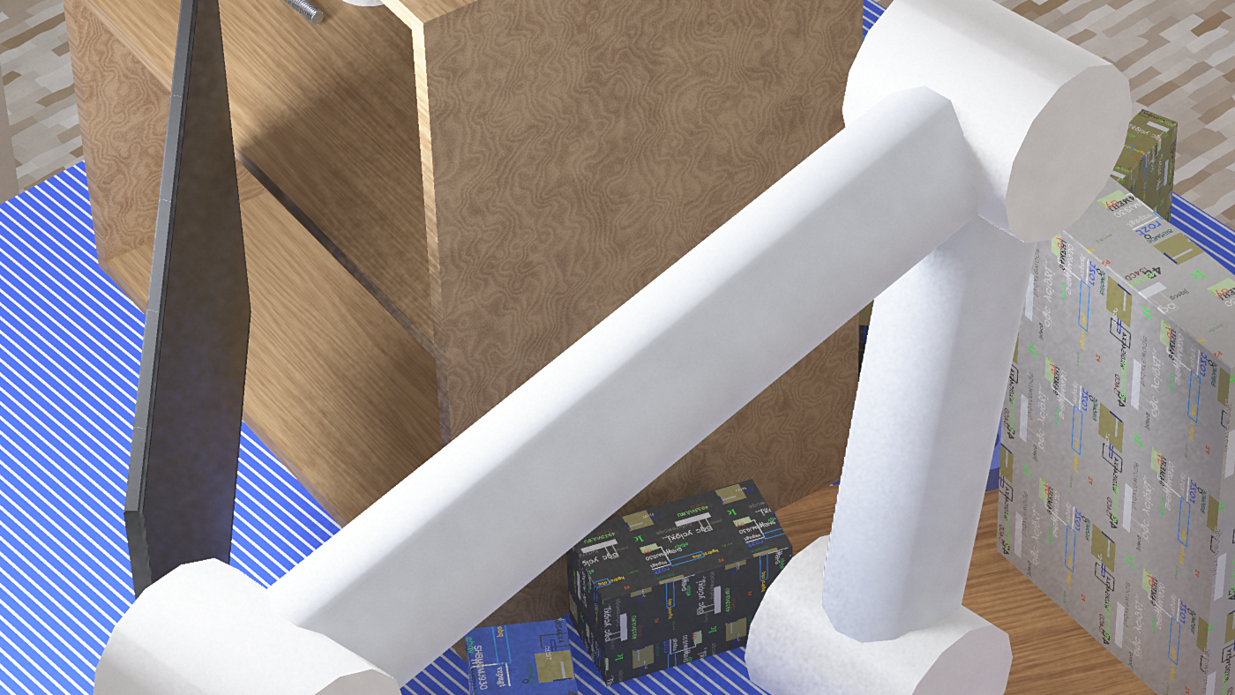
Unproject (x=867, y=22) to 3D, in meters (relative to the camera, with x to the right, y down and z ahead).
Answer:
(0.184, -0.239, 3.286)

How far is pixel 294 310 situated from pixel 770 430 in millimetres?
380

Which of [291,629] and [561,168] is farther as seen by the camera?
[561,168]

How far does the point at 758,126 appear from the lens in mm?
2677

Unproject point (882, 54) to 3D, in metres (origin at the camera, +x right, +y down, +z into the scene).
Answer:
(0.143, -0.158, 2.406)

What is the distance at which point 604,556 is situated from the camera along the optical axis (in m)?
2.759

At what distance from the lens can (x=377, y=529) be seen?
7.353 feet

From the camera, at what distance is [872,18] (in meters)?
3.289

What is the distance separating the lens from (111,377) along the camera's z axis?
3.012 metres

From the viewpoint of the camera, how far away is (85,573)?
113.00 inches

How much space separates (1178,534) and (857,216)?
1.387ft

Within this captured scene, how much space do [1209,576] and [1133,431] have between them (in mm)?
97

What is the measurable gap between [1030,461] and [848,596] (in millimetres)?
259

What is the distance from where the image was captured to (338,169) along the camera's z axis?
2.763m

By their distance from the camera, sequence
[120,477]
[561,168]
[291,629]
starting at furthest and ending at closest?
[120,477] → [561,168] → [291,629]

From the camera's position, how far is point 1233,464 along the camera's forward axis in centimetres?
259.7

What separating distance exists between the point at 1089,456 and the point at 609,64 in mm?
398

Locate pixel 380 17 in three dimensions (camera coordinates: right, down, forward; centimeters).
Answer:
(-15.3, -21.3, 287.9)

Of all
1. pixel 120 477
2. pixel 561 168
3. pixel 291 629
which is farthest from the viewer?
pixel 120 477

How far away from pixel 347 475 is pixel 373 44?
11.19 inches

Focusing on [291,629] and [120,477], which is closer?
[291,629]

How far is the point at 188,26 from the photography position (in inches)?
99.84

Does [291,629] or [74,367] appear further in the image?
[74,367]
